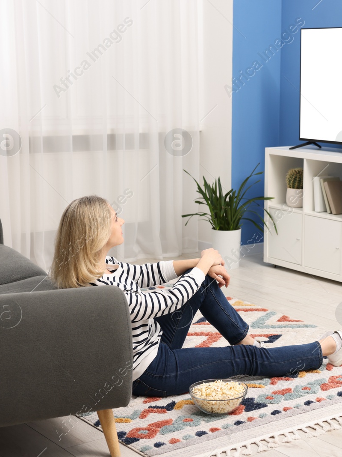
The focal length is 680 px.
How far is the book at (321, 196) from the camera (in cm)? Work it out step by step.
Edges: (321, 176), (321, 212)
Real size ≈ 23.2 cm
Size in the image = 212 − 176 = 36 px
Depth = focal length × real size ÷ size in the image = 680 × 23.2 ÷ 36 = 438.2 cm
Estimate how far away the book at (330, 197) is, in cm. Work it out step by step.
Edges: (330, 176), (330, 213)
Real size ≈ 23.5 cm
Size in the image = 213 − 176 = 37 px
Depth = focal length × real size ÷ size in the image = 680 × 23.5 ÷ 37 = 431.9 cm
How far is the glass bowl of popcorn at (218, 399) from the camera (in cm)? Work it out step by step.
Edges: (189, 393), (247, 393)
Real size ≈ 20.1 cm
Size in the image = 247 − 189 = 58 px
Depth = focal length × real size ÷ size in the image = 680 × 20.1 ÷ 58 = 235.7 cm
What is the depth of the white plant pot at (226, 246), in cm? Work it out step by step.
Edges: (228, 230), (228, 270)
Real size ≈ 26.8 cm
Size in the image = 270 − 230 = 40 px
Depth = focal length × real size ÷ size in the image = 680 × 26.8 ÷ 40 = 455.6 cm
